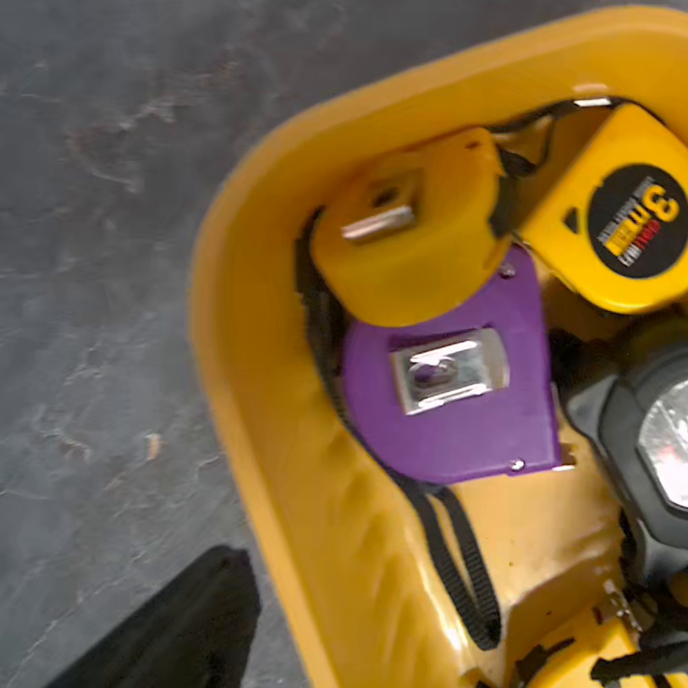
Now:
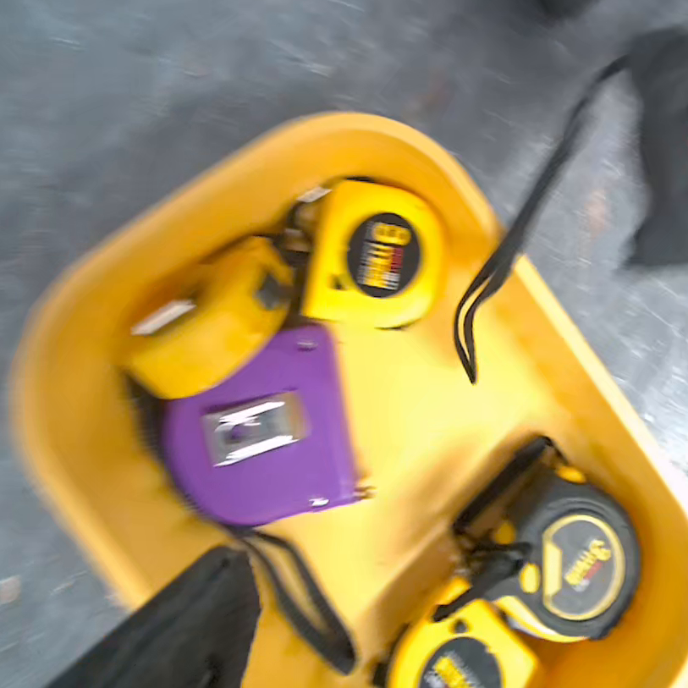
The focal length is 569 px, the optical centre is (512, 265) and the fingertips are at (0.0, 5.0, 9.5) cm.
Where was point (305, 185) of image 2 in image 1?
[579, 87]
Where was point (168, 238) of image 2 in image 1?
[405, 111]
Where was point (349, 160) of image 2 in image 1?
[646, 71]
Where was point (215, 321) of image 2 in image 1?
[434, 246]
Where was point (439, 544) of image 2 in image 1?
[594, 565]
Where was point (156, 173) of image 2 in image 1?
[388, 8]
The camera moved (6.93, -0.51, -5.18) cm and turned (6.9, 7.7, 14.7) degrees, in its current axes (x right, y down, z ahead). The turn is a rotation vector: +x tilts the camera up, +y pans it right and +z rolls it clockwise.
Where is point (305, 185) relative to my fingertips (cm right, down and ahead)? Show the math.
Match in image 1: (579, 87)
Lens distortion: small
With the camera's turn undone = (579, 87) rotated by (-6.9, -7.7, -14.7) degrees = (465, 158)
Parallax in x = 465 - 305 = 160 px
Pixels from centre = 465 - 512 = -47 px
Depth = (focal length * move right - pixels from centre * move ahead) / parallax = (569 * 6.93 - (-47) * (-5.18)) / 160 = (3943.17 - 243.46) / 160 = 3699.71 / 160 = 23.1 cm
Right of the camera: about -8.4 cm
Down from the camera: about -3.0 cm
Offset = (right, down, depth) - fingertips = (-8.4, -3.0, 23.1) - (0.0, 5.0, 9.5) = (-8.4, -8.0, 13.6) cm
Is that point where the fingertips would close? no
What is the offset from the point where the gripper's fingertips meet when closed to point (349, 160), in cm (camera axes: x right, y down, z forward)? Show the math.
Match in image 1: (646, 71)
Lens distortion: small
With the camera's turn undone = (646, 71) rotated by (-6.9, -7.7, -14.7) degrees = (523, 130)
Parallax in x = 523 - 349 = 174 px
Pixels from centre = 523 - 512 = 11 px
Depth = (focal length * move right - pixels from centre * move ahead) / parallax = (569 * 6.93 - 11 * (-5.18)) / 174 = (3943.17 - (-56.98)) / 174 = 4000.15 / 174 = 23.0 cm
Right of the camera: about -6.6 cm
Down from the camera: about -4.0 cm
Offset = (right, down, depth) - fingertips = (-6.6, -4.0, 23.0) - (0.0, 5.0, 9.5) = (-6.6, -9.0, 13.5) cm
Is that point where the fingertips would close? no
